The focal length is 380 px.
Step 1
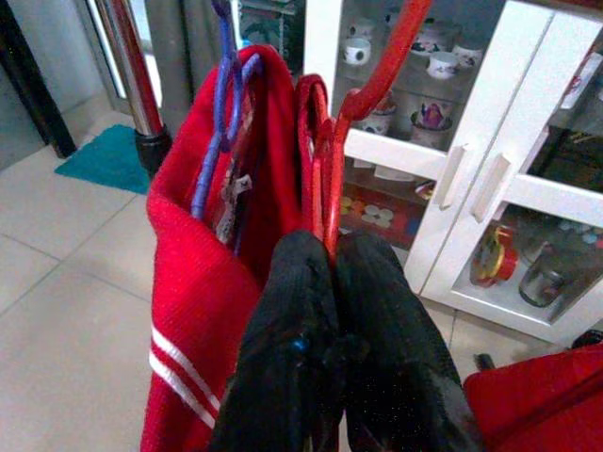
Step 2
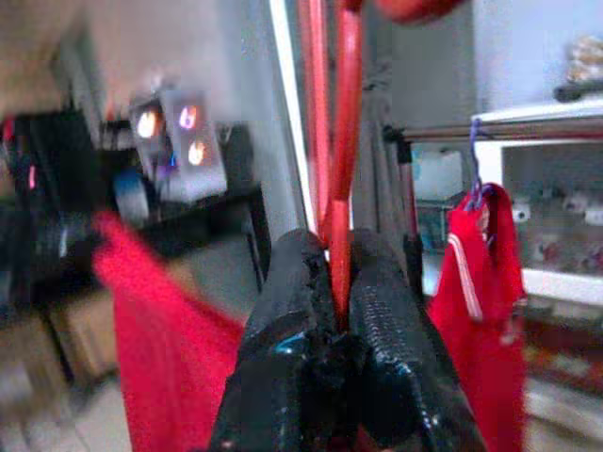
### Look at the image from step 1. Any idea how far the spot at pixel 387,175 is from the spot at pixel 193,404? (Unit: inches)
Around 31.2 in.

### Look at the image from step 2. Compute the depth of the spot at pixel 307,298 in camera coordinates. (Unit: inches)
Around 2.5 in.

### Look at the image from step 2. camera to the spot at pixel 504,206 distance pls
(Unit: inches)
Around 20.2 in.

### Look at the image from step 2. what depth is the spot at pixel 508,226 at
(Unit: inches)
Around 20.1 in.

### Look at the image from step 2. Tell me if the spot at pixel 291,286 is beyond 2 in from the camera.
Yes.

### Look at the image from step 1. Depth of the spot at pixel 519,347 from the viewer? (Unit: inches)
Around 37.6 in.

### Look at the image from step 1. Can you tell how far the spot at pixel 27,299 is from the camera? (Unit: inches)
Around 39.8 in.

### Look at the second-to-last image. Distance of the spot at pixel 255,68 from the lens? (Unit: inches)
Around 7.1 in.

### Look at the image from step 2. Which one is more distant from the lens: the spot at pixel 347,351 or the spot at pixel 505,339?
The spot at pixel 505,339.

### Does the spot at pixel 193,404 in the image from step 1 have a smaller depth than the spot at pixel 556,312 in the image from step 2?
Yes.

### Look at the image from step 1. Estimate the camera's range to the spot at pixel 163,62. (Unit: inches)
Around 42.5 in.

